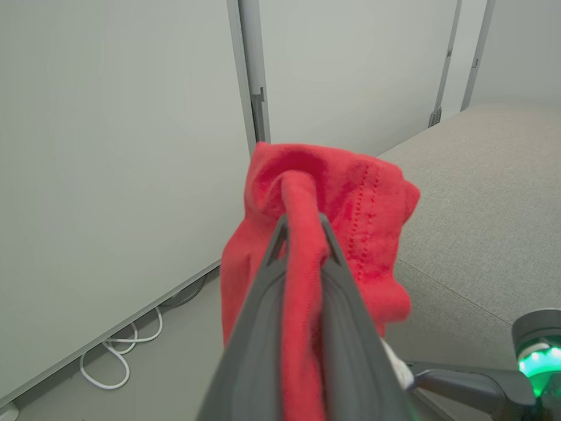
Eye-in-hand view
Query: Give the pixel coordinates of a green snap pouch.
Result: I'd need a view that shows the green snap pouch, and this one doesn't.
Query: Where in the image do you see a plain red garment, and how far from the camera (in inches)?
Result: column 346, row 193, 3.9 inches
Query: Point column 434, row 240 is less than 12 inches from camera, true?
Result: nope
